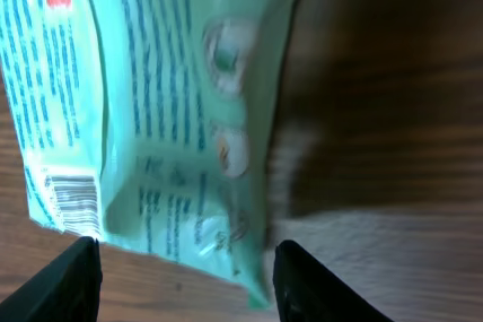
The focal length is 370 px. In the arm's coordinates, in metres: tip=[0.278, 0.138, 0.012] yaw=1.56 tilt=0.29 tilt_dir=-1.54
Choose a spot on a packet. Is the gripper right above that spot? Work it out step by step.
Packet: at (160, 171)
Where the gripper would land: (211, 206)
Offset right in the picture ≈ -0.009 m
Offset up in the picture ≈ 0.022 m
Picture right, in the arm's axes = (cos(yaw), sin(yaw)) = (cos(1.56), sin(1.56)) = (0.011, 1.000)
Picture up, in the arm's axes = (-sin(yaw), cos(yaw)) = (-1.000, 0.011)
Move = offset right × picture right + offset up × picture up = -0.009 × (0.011, 1.000) + 0.022 × (-1.000, 0.011) = (-0.022, -0.009) m
New position = tip + move = (0.278, 0.138) + (-0.022, -0.009) = (0.256, 0.129) m
Length of the move = √((-0.022)² + (-0.009)²) = 0.024 m
Lined up (within 0.02 m)? 0.024 ≥ 0.02, so no
